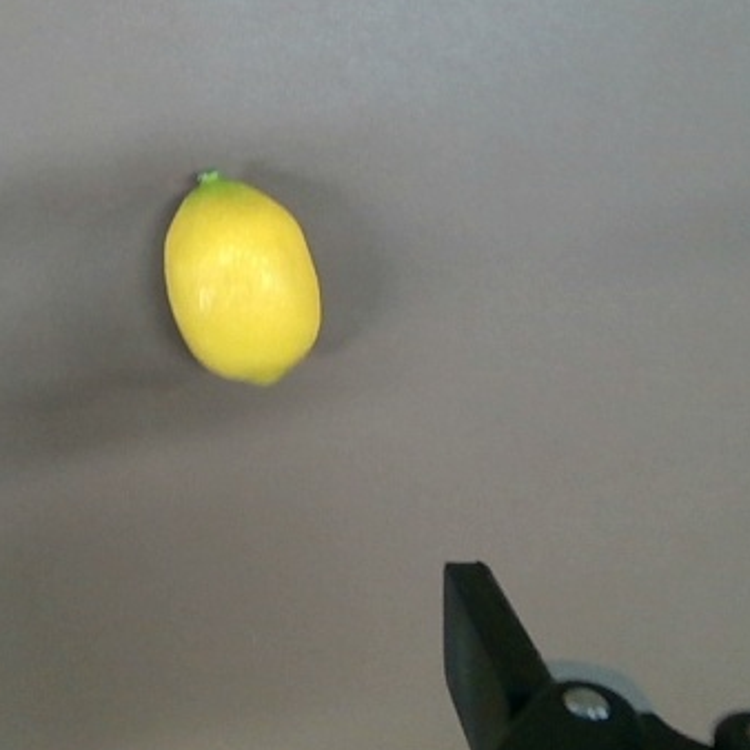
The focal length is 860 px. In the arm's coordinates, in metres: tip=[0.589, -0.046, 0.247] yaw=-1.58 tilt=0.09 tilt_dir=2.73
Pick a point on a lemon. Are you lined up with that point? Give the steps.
Lemon: at (245, 280)
Spot straight below the gripper: (233, 323)
Offset right in the picture ≈ 0.005 m
Offset up in the picture ≈ 0.017 m
Picture right, in the arm's axes = (cos(yaw), sin(yaw)) = (cos(-1.58), sin(-1.58)) = (-0.009, -1.000)
Picture up, in the arm's axes = (-sin(yaw), cos(yaw)) = (1.000, -0.009)
Move = offset right · picture right + offset up · picture up = 0.005 · (-0.009, -1.000) + 0.017 · (1.000, -0.009) = (0.017, -0.005) m
Target = tip + move = (0.589, -0.046) + (0.017, -0.005) = (0.606, -0.051) m
Distance to move = √(0.017² + (-0.005)²) = 0.018 m
Lined up (within 0.02 m)? 0.018 < 0.02, so yes
